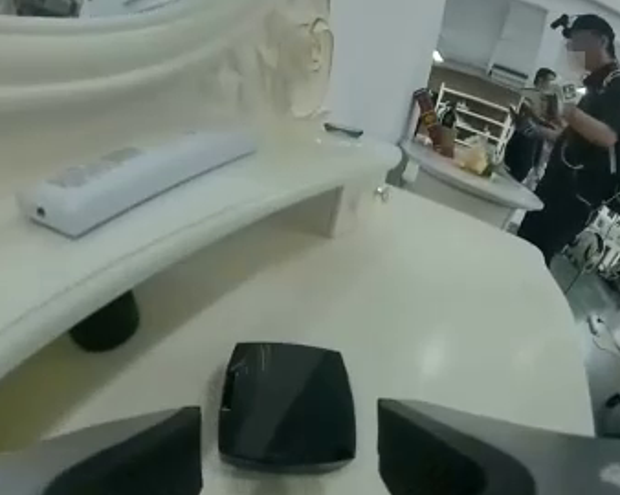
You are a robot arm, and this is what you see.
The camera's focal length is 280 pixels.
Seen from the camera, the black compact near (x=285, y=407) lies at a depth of 4.8 inches.
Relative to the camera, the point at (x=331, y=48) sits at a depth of 13.5 inches.
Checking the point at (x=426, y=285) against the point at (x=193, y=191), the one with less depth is the point at (x=193, y=191).
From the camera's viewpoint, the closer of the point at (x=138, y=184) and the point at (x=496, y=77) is the point at (x=138, y=184).
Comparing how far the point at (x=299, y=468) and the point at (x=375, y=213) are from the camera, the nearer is the point at (x=299, y=468).
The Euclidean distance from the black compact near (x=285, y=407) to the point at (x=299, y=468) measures 1.2 inches.
